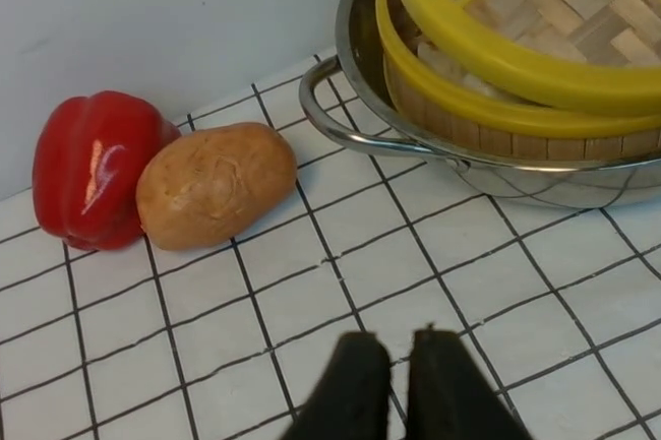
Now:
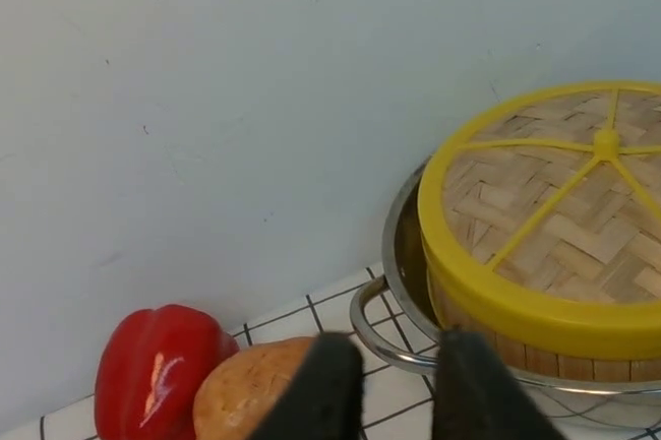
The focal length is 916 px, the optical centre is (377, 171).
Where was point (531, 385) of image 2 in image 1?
[483, 164]
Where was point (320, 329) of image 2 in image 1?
[267, 117]
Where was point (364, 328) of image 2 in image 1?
[317, 112]
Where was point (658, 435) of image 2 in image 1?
[608, 210]
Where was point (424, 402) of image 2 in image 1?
[374, 185]
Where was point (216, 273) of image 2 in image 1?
[154, 60]
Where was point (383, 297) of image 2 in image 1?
[332, 81]
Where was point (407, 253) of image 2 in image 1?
[363, 34]
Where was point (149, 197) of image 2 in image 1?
out of view
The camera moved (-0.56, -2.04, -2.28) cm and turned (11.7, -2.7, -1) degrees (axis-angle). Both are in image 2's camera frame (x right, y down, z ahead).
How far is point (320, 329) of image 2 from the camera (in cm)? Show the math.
Same point in image 1: (267, 117)
Lens distortion: small
With the camera's turn undone = (267, 117) rotated by (-11.7, 2.7, 1) degrees = (309, 303)
Parallax in y = 303 - 329 = -26 px
Pixels from centre = 303 - 171 = 132 px
Depth = (focal length * move down - pixels from centre * move ahead) / parallax = (916 * (-2.04) - 132 * (-2.28)) / (-26) = (-1868.64 - (-300.96)) / (-26) = -1567.68 / (-26) = 60.3 cm
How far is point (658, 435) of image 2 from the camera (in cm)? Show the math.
Same point in image 1: (608, 210)
Lens distortion: small
With the camera's turn undone = (608, 210) rotated by (-11.7, 2.7, 1) degrees = (660, 408)
Parallax in y = 408 - 435 = -27 px
Pixels from centre = 408 - 171 = 237 px
Depth = (focal length * move down - pixels from centre * move ahead) / parallax = (916 * (-2.04) - 237 * (-2.28)) / (-27) = (-1868.64 - (-540.36)) / (-27) = -1328.28 / (-27) = 49.2 cm
